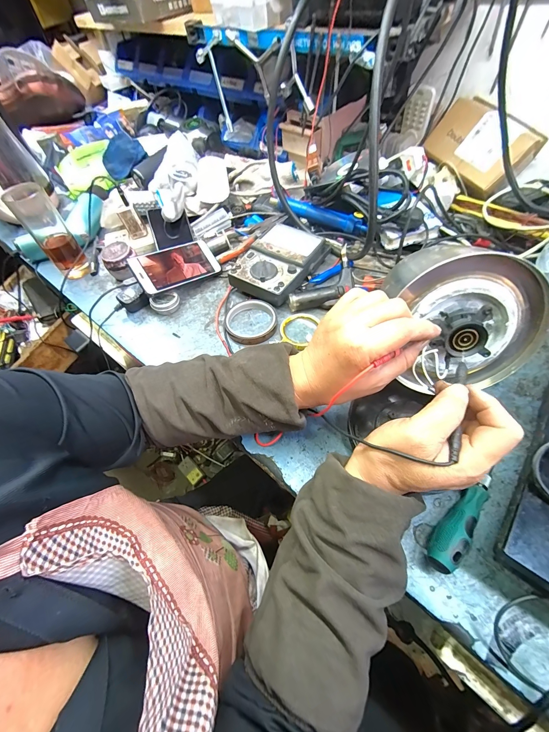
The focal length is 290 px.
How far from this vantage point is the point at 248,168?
706 millimetres

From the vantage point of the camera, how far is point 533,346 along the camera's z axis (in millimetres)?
313

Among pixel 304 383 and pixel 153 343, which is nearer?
pixel 304 383

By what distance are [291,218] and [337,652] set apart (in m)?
0.68

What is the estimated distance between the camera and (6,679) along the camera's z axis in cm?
13.8

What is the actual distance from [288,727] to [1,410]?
0.33m

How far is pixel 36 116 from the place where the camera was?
3.108 feet

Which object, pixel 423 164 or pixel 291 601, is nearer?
pixel 291 601

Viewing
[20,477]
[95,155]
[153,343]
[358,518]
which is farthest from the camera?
[95,155]

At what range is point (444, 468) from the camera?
0.23 meters

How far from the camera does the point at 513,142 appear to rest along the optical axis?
0.56 meters

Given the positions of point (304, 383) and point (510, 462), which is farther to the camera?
point (510, 462)

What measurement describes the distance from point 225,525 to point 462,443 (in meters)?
0.42

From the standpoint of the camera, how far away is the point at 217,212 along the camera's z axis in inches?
25.61

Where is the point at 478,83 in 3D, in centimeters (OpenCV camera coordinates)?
(40.4, -55.7, 63.0)

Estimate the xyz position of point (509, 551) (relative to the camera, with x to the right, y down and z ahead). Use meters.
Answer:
(0.202, 0.162, 0.243)

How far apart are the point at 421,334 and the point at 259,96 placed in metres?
0.82

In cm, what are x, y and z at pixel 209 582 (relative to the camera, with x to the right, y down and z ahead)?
(-7.6, 25.6, 31.9)

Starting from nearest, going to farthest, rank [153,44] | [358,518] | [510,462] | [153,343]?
[358,518] → [510,462] → [153,343] → [153,44]

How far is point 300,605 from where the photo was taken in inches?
9.58

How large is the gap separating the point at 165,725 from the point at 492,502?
0.35 meters

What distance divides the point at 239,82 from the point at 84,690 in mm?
1098

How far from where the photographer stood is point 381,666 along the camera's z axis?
0.56 meters
